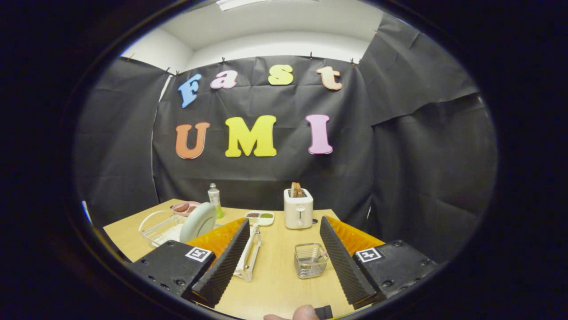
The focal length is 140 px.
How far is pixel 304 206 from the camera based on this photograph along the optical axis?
579 mm

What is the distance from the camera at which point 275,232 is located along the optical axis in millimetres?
556

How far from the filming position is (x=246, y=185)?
915 mm

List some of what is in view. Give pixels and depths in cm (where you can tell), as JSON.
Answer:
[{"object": "long clear holder", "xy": [249, 254]}, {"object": "pale green plate", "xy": [198, 221], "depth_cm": 29.0}, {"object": "small two-part dish", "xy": [260, 218], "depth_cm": 69.3}, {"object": "pink bowl", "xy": [185, 207], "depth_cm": 68.6}, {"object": "white toaster", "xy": [298, 209], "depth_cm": 57.7}, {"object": "small metal mesh basket", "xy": [310, 260]}]

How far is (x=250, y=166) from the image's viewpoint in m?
0.919

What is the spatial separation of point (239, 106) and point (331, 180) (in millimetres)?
888

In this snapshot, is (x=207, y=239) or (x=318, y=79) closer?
(x=207, y=239)

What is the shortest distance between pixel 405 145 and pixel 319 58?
43.28 inches

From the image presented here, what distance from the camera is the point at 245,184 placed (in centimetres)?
91.4

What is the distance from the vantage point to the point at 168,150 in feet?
2.780

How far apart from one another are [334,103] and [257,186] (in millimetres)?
866

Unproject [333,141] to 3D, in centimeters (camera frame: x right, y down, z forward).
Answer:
(31.6, -17.6, 94.7)

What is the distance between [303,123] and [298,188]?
0.522m

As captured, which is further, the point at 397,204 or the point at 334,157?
the point at 334,157

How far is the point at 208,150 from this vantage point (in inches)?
35.33

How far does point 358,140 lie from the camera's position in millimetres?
942

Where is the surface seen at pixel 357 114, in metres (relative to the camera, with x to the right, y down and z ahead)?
(0.527, -0.423, 0.940)

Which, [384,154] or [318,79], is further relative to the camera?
[318,79]
